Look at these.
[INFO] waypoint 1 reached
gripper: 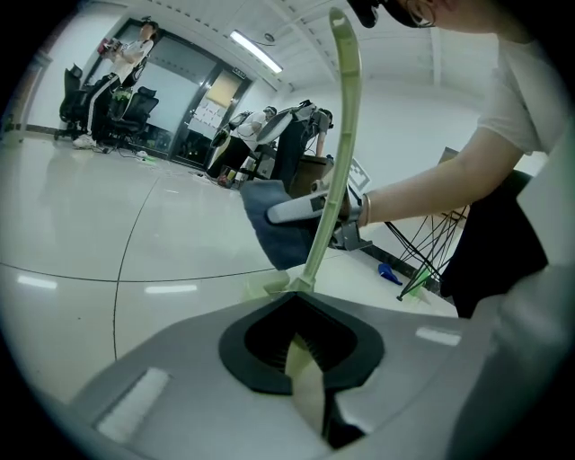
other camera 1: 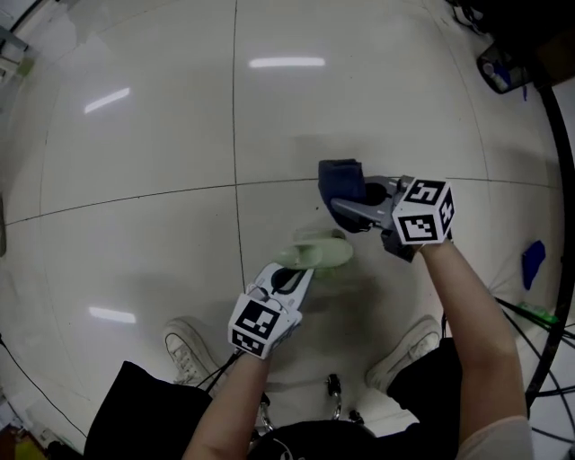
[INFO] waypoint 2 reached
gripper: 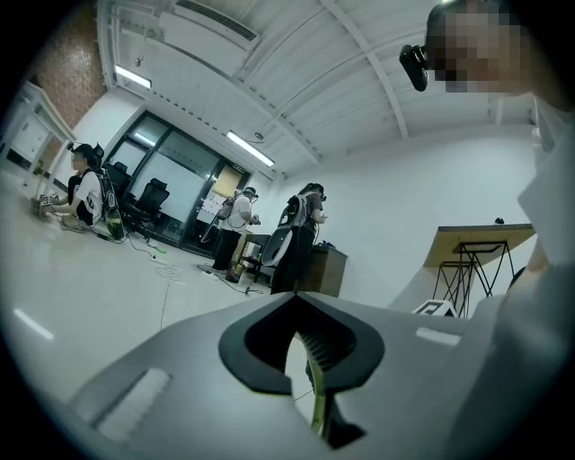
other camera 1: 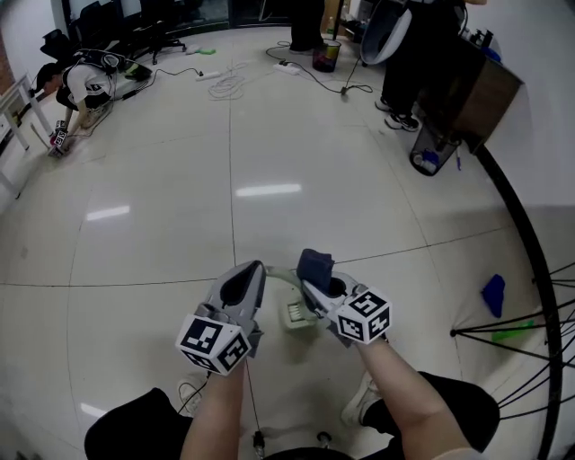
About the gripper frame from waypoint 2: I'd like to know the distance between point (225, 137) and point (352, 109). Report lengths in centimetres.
299.9 cm
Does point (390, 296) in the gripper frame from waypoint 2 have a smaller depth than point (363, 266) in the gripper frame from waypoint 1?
no
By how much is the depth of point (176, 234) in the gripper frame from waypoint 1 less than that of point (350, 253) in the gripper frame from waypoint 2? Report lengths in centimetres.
138.7 cm
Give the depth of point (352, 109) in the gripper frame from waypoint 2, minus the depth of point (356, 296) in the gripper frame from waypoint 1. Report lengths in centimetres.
129.5 cm
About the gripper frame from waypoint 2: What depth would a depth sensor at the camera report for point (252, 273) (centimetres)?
295.5 cm
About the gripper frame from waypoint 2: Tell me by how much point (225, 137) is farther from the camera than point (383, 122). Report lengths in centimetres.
121.7 cm
